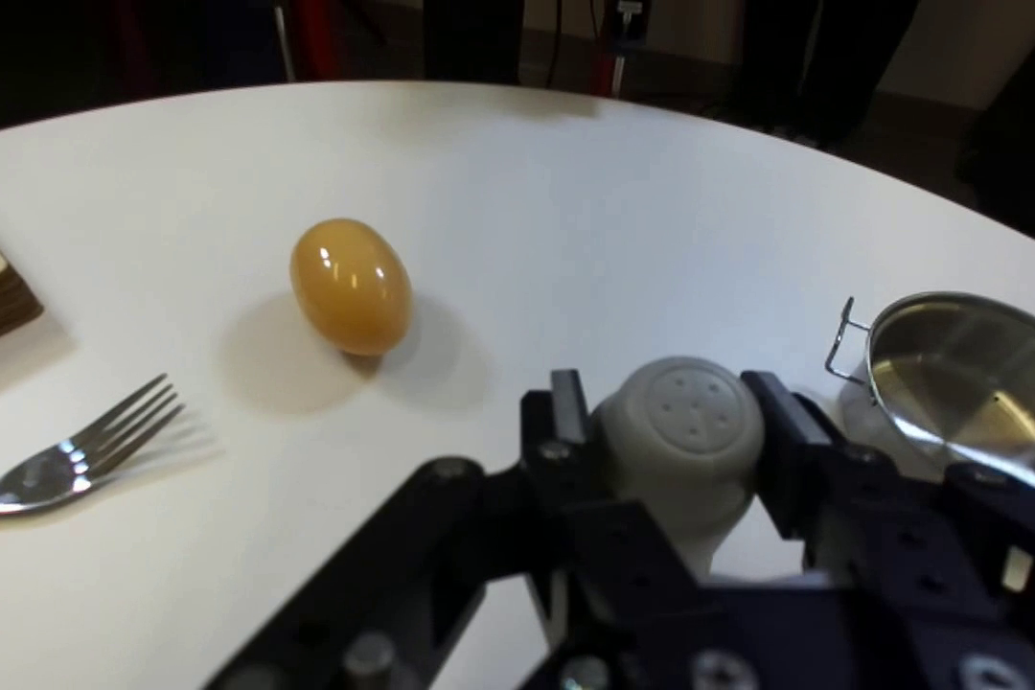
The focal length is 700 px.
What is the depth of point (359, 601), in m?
0.091
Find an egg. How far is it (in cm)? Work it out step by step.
Location: (348, 271)
Edge pixels: (302, 236), (402, 336)
Span in pixels = √((402 − 302)² + (336 − 236)²) = 141 px
Physical span ≈ 5.7 cm
Distance from the camera = focal length × physical span ÷ span in pixels = 700 × 5.7 ÷ 141 = 28.3 cm
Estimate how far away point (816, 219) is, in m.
0.372
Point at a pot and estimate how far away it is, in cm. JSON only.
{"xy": [974, 389], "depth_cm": 30.5}
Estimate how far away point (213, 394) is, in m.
0.275
